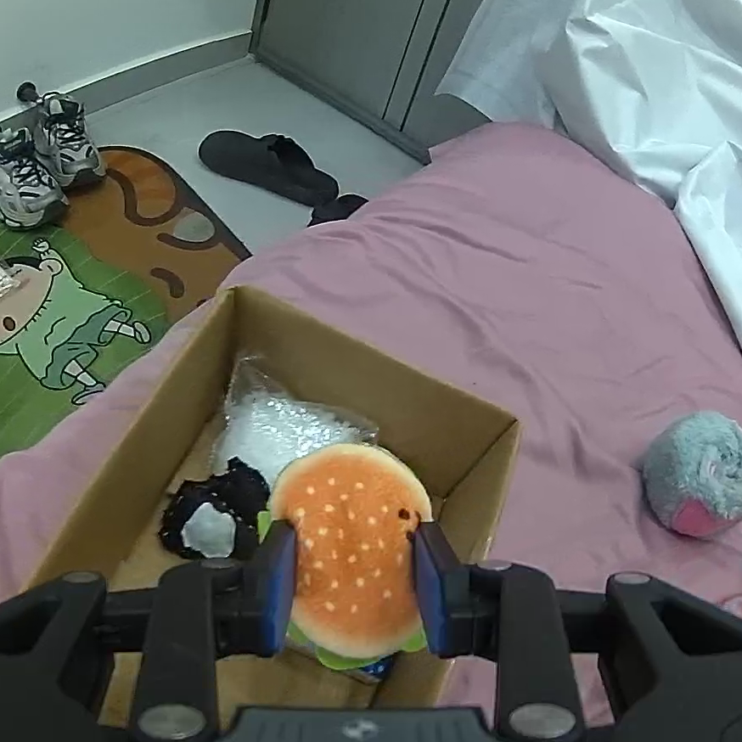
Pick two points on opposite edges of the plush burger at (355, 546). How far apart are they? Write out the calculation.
Actual span: about 5.5 cm
Endpoints: (341, 444), (372, 665)
Span in the image = sqrt((372 - 341)^2 + (665 - 444)^2) = 223 px
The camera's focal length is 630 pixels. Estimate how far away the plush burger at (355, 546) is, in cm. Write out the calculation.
Distance = focal length * actual span / span in the image = 630 * 5.5 / 223 = 15.5 cm
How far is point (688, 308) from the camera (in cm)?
51.0
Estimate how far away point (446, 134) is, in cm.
128.2
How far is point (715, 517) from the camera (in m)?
0.335
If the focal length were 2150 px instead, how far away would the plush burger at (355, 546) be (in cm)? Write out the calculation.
Distance = focal length * actual span / span in the image = 2150 * 5.5 / 223 = 53.0 cm
